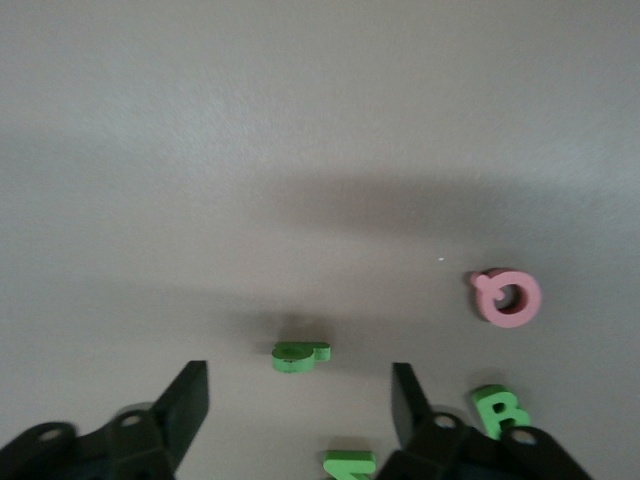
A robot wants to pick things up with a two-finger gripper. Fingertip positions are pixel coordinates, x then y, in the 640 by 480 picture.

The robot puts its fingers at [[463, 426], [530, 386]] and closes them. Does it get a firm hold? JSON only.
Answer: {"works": true}

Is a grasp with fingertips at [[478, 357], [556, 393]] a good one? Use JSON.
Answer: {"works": false, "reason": "misses"}

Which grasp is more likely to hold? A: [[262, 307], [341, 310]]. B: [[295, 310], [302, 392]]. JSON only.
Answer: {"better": "B", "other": "misses"}

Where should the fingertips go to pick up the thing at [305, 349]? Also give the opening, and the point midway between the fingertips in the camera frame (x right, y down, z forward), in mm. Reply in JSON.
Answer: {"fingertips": [[301, 376], [304, 327]], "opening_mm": 31, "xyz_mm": [-12, 62, 223]}

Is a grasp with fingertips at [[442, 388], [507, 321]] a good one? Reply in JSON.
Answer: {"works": false, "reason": "finger_hits_object"}

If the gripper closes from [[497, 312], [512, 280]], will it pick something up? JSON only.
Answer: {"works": false, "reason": "too_narrow"}

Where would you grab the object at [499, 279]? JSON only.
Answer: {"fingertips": [[474, 333], [537, 257]]}

